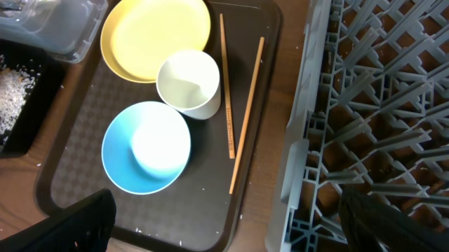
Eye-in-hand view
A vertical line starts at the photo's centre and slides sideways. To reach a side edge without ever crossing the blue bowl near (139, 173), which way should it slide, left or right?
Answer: right
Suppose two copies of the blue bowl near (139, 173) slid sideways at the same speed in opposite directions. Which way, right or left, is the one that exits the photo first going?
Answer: left
